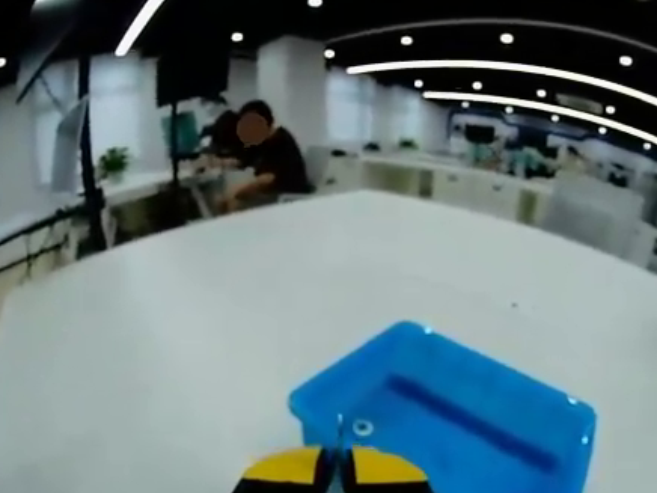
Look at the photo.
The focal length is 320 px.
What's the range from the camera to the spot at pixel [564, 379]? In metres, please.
0.23
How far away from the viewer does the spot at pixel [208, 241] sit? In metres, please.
0.61
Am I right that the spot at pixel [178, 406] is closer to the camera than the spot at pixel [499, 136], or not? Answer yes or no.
yes
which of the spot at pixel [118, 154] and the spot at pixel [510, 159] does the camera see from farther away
spot at pixel [510, 159]
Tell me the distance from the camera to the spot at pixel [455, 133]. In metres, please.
4.72
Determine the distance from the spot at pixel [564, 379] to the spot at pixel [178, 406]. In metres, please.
0.36
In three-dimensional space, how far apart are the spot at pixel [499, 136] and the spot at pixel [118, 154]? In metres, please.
4.87
